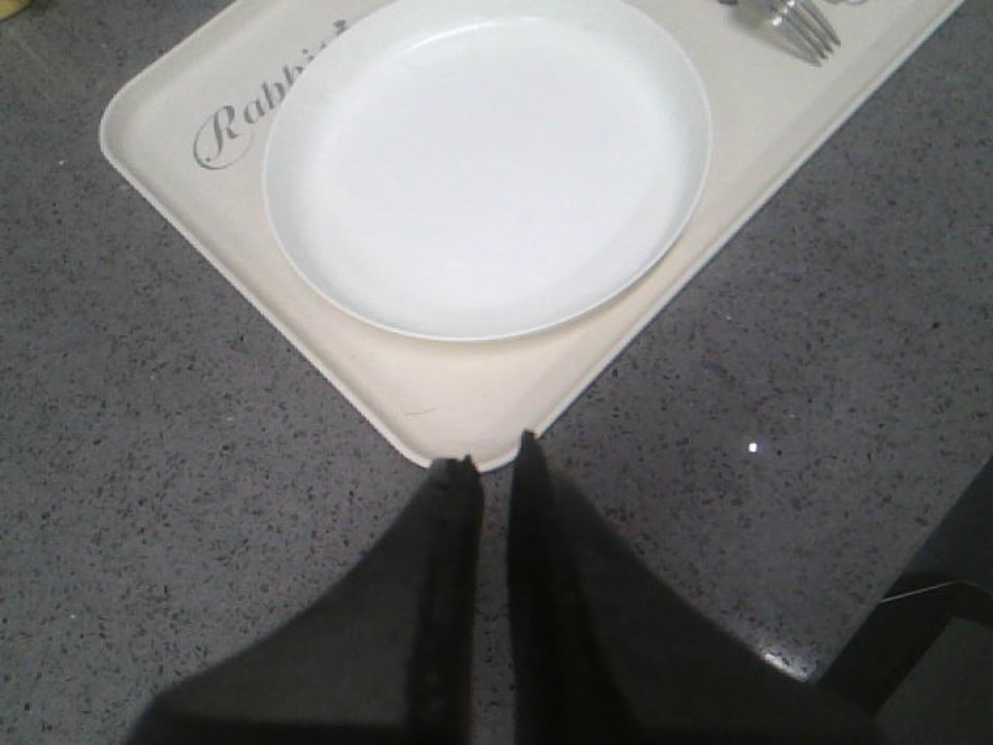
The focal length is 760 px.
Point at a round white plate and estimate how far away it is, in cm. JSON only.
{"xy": [484, 163], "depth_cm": 33.0}
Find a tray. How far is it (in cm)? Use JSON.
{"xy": [183, 131], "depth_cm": 36.6}
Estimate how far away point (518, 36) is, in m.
0.357
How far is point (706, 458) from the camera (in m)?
0.265
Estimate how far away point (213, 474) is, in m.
0.289
